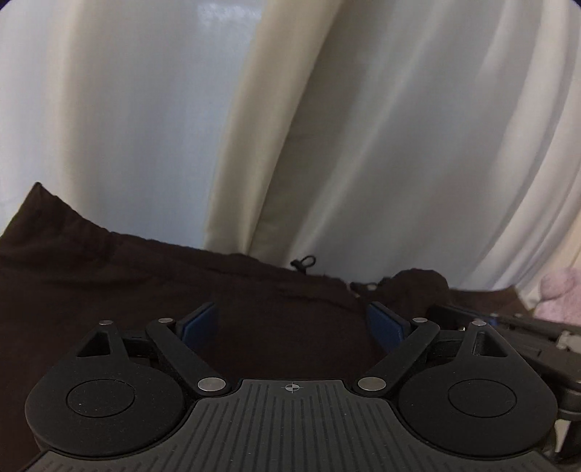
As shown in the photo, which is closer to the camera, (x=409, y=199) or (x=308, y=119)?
(x=308, y=119)

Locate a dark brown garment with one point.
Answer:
(153, 276)

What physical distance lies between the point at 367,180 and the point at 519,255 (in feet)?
1.42

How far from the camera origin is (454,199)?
36.5cm

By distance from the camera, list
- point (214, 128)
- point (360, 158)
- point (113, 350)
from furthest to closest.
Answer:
point (360, 158)
point (214, 128)
point (113, 350)

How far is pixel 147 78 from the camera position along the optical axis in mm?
212

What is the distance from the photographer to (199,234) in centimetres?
31.6

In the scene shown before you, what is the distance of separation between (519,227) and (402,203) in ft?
1.01

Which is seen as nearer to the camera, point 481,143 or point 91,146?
point 91,146

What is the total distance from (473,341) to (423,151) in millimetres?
318

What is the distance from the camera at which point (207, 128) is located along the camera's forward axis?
251 mm

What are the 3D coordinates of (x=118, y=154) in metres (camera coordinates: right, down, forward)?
(-0.201, -0.104, 0.252)

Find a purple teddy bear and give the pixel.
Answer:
(561, 296)

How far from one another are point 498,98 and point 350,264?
0.36m

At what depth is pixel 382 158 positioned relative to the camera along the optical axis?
32.3cm

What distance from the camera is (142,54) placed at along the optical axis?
19.4 cm

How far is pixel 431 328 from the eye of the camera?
8.7cm

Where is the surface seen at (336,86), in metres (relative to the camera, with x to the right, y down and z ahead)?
(0.051, -0.177, 0.260)

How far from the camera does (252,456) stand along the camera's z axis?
0.04 meters
